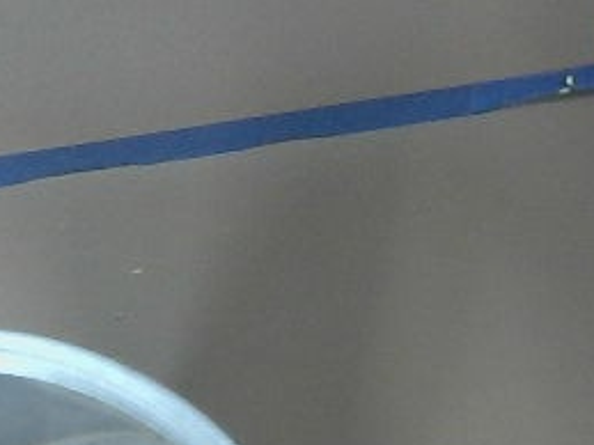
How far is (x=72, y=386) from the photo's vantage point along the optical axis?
0.201 metres

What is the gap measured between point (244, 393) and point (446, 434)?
6.4cm

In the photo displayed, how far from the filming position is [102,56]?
34.0 cm

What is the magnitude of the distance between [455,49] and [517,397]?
4.31 inches

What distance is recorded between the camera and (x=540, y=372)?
335mm

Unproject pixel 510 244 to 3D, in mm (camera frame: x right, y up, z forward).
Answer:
(66, -7, 338)

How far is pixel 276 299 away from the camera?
0.335m

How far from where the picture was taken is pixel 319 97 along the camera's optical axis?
341mm

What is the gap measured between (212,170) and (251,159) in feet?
0.041

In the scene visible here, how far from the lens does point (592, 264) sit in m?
0.338

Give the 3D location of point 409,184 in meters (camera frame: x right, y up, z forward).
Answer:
(0.035, 0.011, 0.339)

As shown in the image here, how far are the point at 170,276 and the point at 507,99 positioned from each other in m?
0.118

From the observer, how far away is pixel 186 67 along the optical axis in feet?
1.117

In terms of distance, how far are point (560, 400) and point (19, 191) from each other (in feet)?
0.593

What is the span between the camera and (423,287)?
33.6cm

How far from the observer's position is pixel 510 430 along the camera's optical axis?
33.3cm

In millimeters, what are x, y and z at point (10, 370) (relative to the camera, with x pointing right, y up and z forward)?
(-50, -26, 185)

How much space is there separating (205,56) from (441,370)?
122 millimetres
